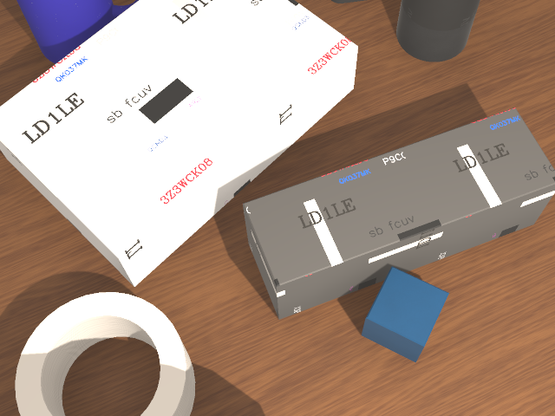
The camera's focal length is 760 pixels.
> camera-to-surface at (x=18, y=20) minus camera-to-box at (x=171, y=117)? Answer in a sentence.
The surface at (x=18, y=20) is farther by 0.116 m.
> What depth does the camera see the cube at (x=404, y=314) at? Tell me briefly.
Roughly 0.495 m from the viewpoint.
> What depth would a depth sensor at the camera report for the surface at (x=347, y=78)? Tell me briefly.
Maybe 0.598 m.
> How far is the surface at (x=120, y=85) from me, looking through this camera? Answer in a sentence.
That's 0.562 m.
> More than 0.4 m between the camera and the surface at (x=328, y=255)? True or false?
True
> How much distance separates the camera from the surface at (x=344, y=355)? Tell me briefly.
Roughly 0.526 m.
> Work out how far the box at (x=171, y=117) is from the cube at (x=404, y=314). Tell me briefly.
About 0.215 m, straight-line.
